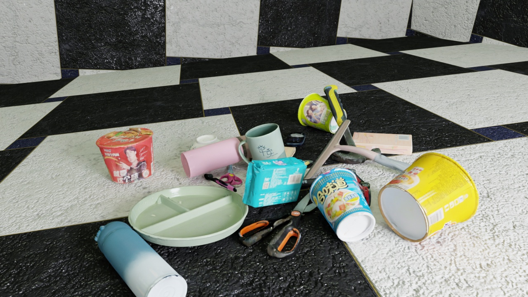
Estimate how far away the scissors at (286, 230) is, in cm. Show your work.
Edges: (243, 243), (316, 205)
Physical size across the view ≈ 16.0 cm
Apparent size = √((316 - 243)² + (243 - 205)²) = 82 px
Focal length ≈ 380 px
Distance = focal length × physical size / apparent size = 380 × 16.0 / 82 = 74.1 cm
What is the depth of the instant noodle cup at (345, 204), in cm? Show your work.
Edges: (326, 171), (359, 239)
Physical size across the view ≈ 13.7 cm
Apparent size = √((359 - 326)² + (239 - 171)²) = 76 px
Distance = focal length × physical size / apparent size = 380 × 13.7 / 76 = 68.5 cm
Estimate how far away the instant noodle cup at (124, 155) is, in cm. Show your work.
Edges: (95, 144), (152, 144)
Physical size across the view ≈ 14.4 cm
Apparent size = 152 - 95 = 57 px
Distance = focal length × physical size / apparent size = 380 × 14.4 / 57 = 96.0 cm
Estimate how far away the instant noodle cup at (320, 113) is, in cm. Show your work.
Edges: (297, 114), (338, 126)
Physical size across the view ≈ 13.4 cm
Apparent size = √((338 - 297)² + (126 - 114)²) = 43 px
Distance = focal length × physical size / apparent size = 380 × 13.4 / 43 = 118.4 cm
